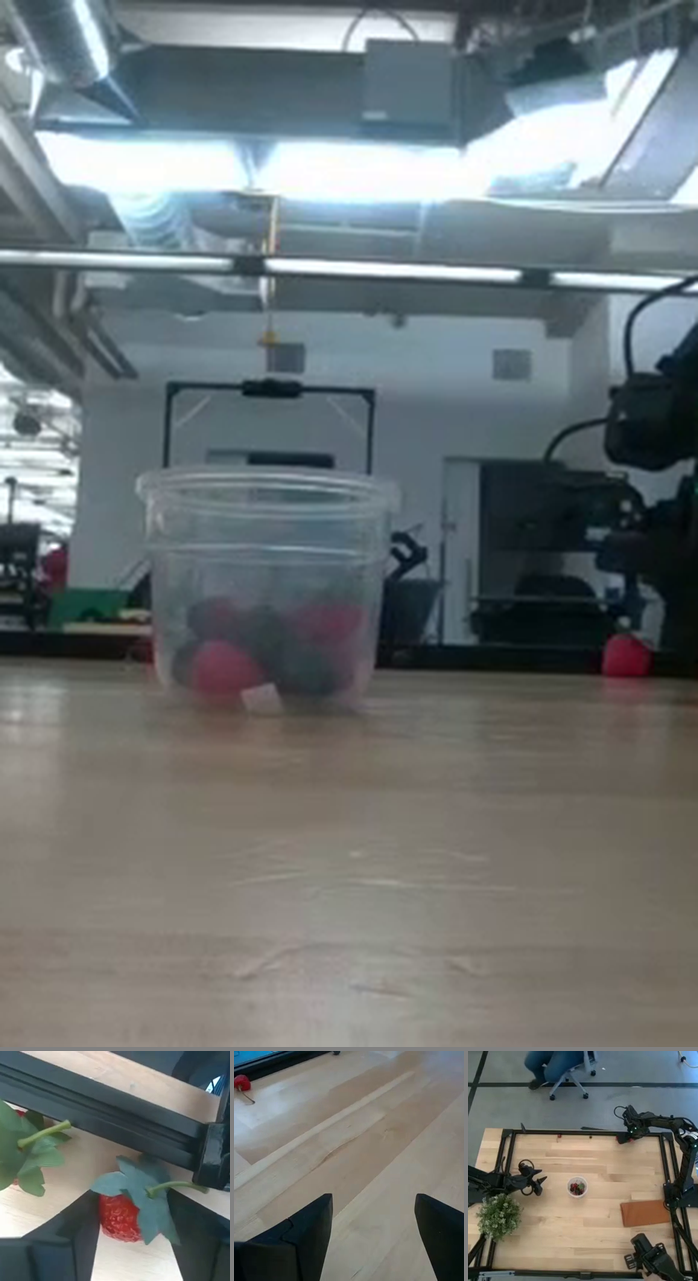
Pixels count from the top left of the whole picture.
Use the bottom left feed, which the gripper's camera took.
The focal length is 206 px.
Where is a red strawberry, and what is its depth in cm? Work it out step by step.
Position in the image: (117, 1218)
Opposite edges: (100, 1220), (137, 1216)
Span in the image = √((137 - 100)² + (1220 - 1216)²) = 37 px
Physical span ≈ 1.7 cm
Depth = focal length · physical span / span in the image = 206 · 1.7 / 37 = 9.5 cm
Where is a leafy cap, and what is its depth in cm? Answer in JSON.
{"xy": [166, 1223], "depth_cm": 8.9}
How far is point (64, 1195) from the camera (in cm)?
10.1
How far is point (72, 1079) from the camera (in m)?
0.078
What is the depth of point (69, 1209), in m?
0.077
